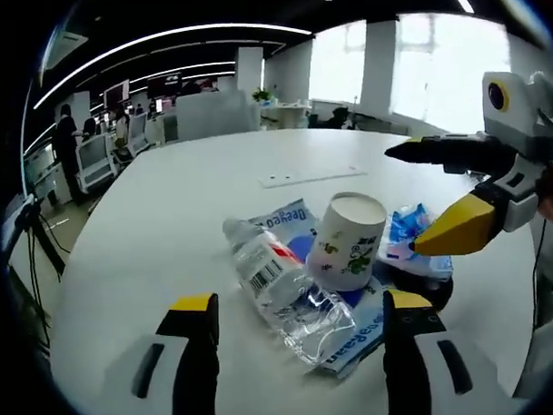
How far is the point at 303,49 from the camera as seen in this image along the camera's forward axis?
3.486 m

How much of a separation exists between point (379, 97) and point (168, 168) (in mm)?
2924

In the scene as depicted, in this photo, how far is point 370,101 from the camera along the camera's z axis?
239.3 cm

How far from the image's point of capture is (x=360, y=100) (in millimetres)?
2588

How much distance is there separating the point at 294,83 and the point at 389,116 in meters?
3.014

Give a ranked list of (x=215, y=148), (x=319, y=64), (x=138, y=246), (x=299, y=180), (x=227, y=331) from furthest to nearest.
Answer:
(x=319, y=64), (x=215, y=148), (x=299, y=180), (x=138, y=246), (x=227, y=331)

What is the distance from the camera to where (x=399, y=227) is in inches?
9.65

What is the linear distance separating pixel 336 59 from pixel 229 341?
163.36 inches

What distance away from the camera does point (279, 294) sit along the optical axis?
0.438 feet

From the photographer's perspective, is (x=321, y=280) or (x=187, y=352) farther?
(x=321, y=280)

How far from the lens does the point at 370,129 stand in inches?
90.45

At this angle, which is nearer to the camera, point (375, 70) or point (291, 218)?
point (291, 218)

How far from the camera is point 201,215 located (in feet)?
0.990

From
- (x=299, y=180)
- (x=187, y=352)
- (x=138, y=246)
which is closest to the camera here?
(x=187, y=352)

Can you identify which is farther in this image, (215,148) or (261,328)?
(215,148)

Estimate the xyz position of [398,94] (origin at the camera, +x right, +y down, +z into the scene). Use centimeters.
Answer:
(165.5, -161.8, 195.5)

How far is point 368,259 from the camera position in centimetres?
15.2

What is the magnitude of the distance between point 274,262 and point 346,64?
3829mm

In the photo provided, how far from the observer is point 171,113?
1.412 meters

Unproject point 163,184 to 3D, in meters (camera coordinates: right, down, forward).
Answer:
(-0.273, -0.056, 0.405)

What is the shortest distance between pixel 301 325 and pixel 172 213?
10.96 inches

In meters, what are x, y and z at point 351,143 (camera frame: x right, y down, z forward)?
(0.319, -0.281, 0.749)

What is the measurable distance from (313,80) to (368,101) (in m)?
1.768
